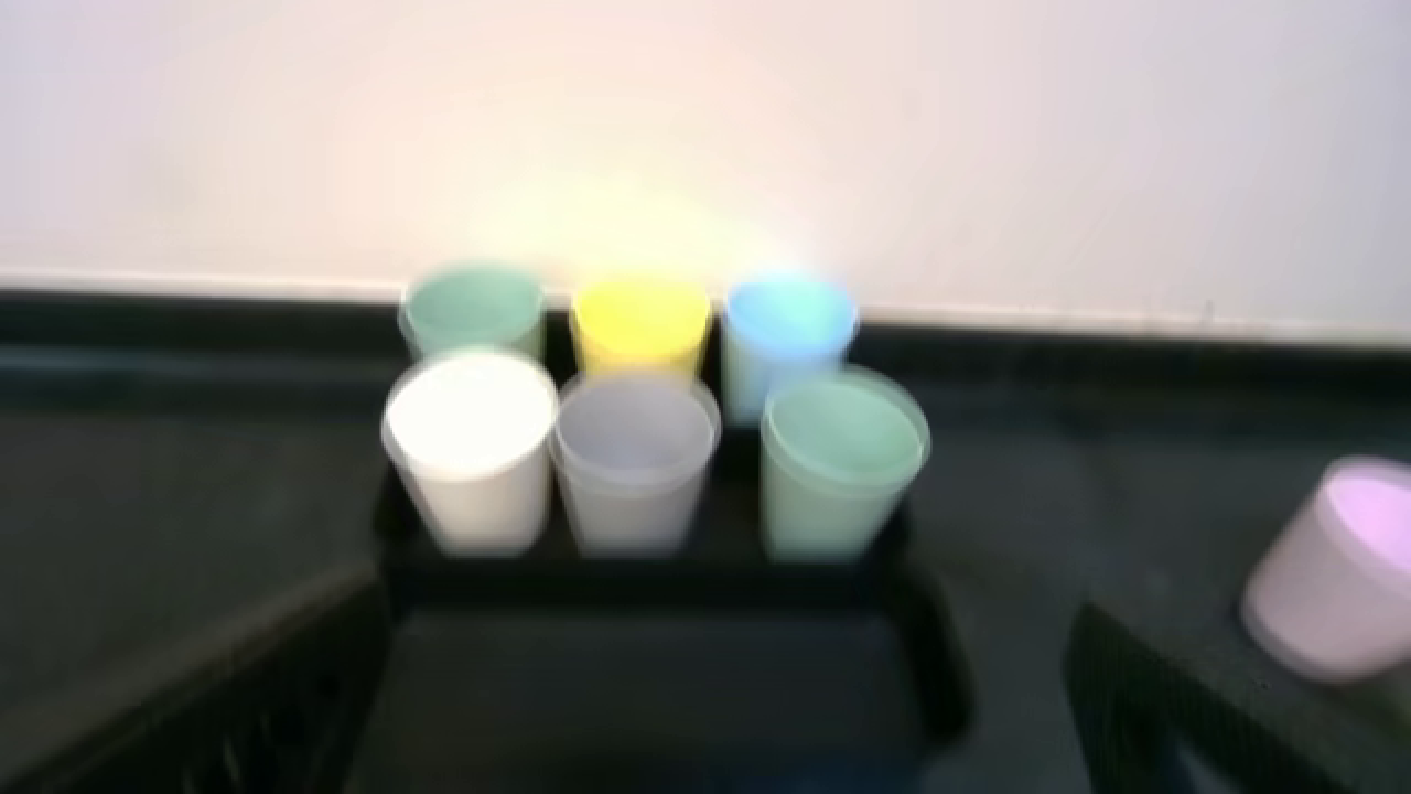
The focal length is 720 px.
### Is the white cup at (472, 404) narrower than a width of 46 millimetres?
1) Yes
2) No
2

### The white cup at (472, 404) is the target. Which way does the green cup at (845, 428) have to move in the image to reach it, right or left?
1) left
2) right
1

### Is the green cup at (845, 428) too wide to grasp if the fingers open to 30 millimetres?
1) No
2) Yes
2

